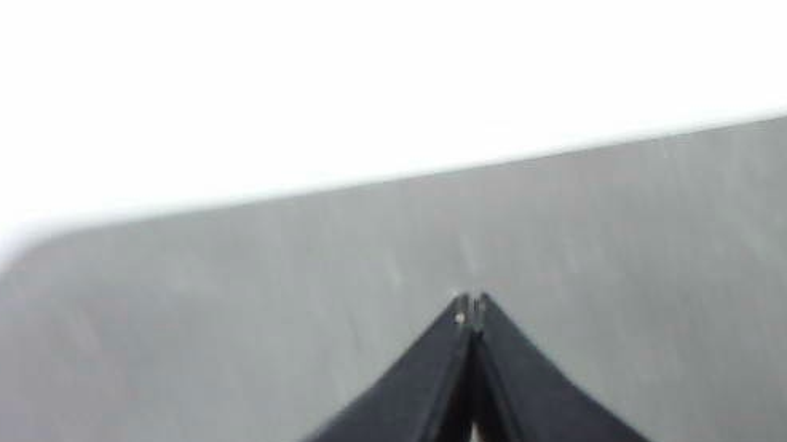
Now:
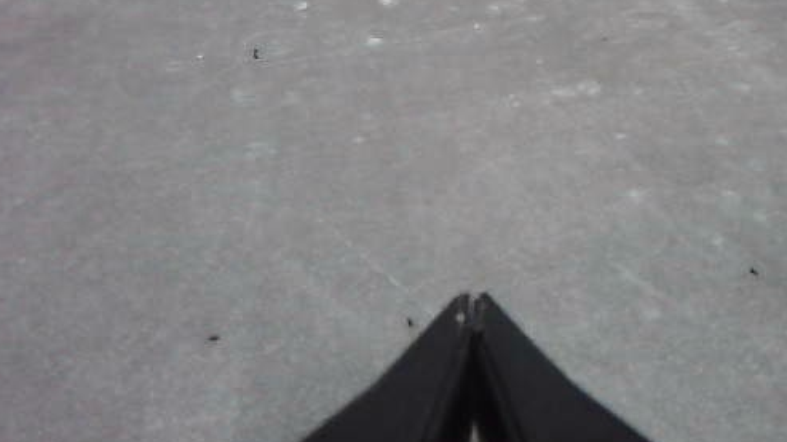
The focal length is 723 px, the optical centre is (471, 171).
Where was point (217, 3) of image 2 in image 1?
[324, 288]
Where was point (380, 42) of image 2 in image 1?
hidden
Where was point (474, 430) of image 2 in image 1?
on the gripper
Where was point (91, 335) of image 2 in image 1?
out of view
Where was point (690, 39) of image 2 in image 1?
[768, 293]
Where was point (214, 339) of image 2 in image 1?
out of view
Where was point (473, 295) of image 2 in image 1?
on the gripper
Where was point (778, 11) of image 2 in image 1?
out of view
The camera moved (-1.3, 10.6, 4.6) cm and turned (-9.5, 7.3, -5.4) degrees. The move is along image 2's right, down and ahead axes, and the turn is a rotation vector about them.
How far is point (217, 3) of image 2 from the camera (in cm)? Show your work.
Same point in image 1: (324, 288)
Lens distortion: small
Corrected for the turn = (324, 288) rotated by (9.5, -7.3, 5.4) degrees = (222, 150)
Parallax in y = 150 - 3 = 147 px
Pixels from centre = 150 - 171 = -21 px
Depth = (focal length × move down - pixels from centre × move ahead) / parallax = (723 × 10.6 - (-21) × 4.6) / 147 = (7663.8 - (-96.6)) / 147 = 7760.4 / 147 = 52.8 cm
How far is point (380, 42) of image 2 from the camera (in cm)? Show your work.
Same point in image 1: hidden, so can't triangulate
Depth ≈ 48.3 cm
